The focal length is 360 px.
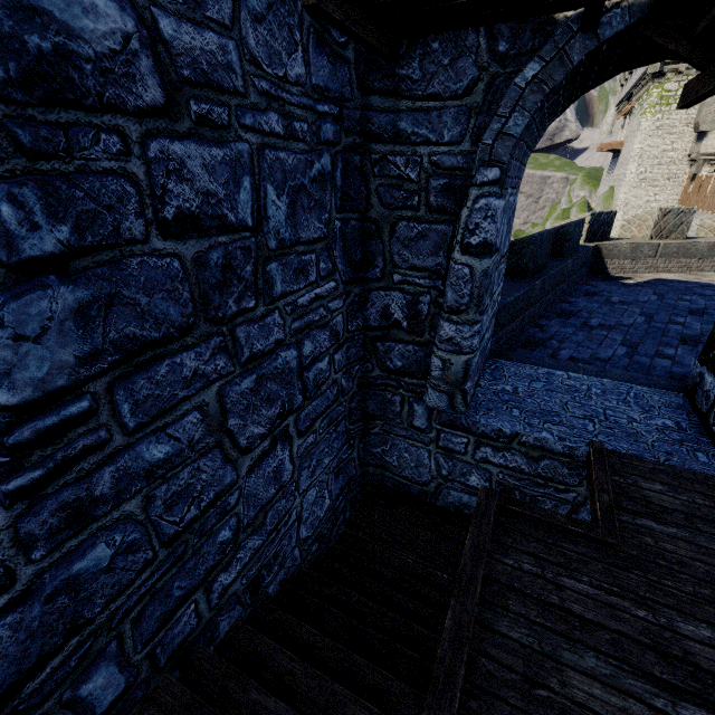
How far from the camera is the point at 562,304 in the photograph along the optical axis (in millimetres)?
9375

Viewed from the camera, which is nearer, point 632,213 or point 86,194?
point 86,194

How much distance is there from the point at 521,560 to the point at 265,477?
8.14ft

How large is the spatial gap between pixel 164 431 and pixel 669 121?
39673mm

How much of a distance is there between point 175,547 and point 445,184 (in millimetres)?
4221

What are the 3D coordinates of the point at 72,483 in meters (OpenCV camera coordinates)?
(-1.60, 0.70, 2.00)

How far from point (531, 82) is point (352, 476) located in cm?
543

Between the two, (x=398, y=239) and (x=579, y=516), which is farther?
(x=579, y=516)

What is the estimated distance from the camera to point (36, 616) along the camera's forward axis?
1.97 meters

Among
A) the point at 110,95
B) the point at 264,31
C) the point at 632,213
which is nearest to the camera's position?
the point at 110,95

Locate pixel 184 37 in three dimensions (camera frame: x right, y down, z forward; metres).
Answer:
(-1.00, -1.86, 2.07)

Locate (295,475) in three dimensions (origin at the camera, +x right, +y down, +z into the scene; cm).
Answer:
(-74, 140, 425)

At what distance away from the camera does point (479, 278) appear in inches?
152

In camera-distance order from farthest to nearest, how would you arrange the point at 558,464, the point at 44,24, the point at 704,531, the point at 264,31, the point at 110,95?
the point at 558,464, the point at 704,531, the point at 264,31, the point at 110,95, the point at 44,24

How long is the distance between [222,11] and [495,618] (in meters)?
4.53

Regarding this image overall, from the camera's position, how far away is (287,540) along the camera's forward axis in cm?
439

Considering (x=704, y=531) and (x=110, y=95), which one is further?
(x=704, y=531)

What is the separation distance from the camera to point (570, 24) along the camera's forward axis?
9.45 ft

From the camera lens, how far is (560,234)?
9.34m

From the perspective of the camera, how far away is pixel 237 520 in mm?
3412

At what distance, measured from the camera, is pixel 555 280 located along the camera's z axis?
8.53m

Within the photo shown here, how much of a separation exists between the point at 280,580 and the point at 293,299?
3.47 metres

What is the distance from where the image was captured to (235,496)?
3312 millimetres
